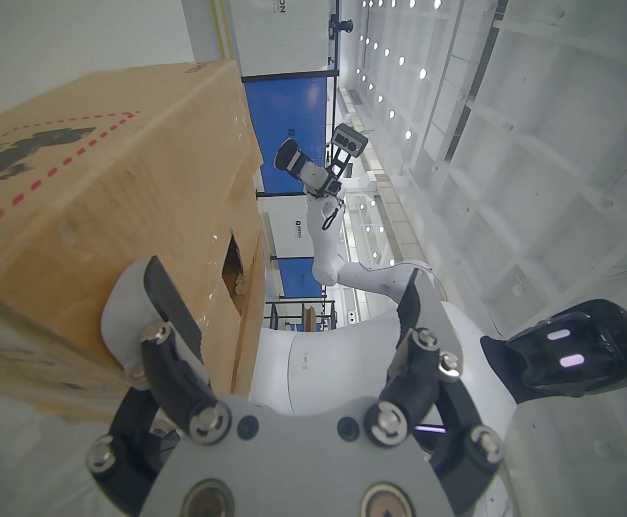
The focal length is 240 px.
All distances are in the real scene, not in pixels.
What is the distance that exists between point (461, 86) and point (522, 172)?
6.753 feet

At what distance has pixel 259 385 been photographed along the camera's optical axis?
513mm

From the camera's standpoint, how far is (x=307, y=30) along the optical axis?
2.093 meters

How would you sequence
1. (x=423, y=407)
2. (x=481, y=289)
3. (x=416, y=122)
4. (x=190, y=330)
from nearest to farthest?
1. (x=423, y=407)
2. (x=190, y=330)
3. (x=481, y=289)
4. (x=416, y=122)

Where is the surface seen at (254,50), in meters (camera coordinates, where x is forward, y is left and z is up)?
(2.218, 0.448, 2.100)

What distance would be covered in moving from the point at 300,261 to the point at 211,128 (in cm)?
413.1

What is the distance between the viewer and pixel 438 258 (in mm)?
4885

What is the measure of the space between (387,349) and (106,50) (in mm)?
658

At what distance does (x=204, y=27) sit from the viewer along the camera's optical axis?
73.22 inches

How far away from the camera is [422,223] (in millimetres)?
5366

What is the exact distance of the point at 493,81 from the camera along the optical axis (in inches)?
145.48

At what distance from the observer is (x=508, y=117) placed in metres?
3.596

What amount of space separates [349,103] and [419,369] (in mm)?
7947

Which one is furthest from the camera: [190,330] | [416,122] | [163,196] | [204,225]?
[416,122]

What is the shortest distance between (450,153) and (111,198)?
6.482 meters

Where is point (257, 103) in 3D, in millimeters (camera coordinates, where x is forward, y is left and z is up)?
(2646, 488, 1834)

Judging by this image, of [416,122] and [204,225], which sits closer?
[204,225]

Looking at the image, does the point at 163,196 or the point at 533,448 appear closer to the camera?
the point at 163,196

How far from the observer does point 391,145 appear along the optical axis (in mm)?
6258

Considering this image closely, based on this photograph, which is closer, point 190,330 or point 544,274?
point 190,330

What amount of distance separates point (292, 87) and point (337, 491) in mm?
3165

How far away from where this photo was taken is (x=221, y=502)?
44 mm

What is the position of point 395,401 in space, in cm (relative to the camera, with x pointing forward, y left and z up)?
(6.2, -2.6, -3.7)
